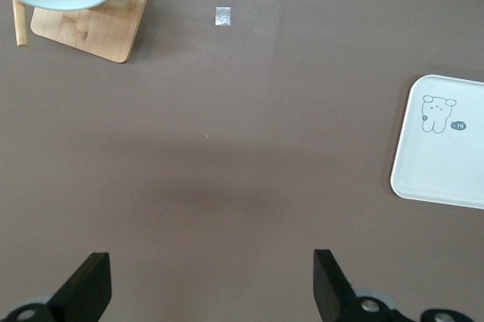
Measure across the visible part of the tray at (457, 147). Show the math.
Physical size ≈ 21.9 cm
Opposite edges: (452, 204), (469, 81)
Apparent size = √((469 − 452)² + (204 − 81)²) = 124 px
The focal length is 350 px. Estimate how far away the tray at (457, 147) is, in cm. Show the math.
Distance from the camera = focal length × physical size / apparent size = 350 × 21.9 / 124 = 61.8 cm
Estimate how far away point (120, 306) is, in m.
0.641
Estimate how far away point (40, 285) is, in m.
0.631
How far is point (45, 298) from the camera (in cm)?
63.5
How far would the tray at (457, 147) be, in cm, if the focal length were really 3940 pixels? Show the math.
Distance from the camera = focal length × physical size / apparent size = 3940 × 21.9 / 124 = 695.9 cm
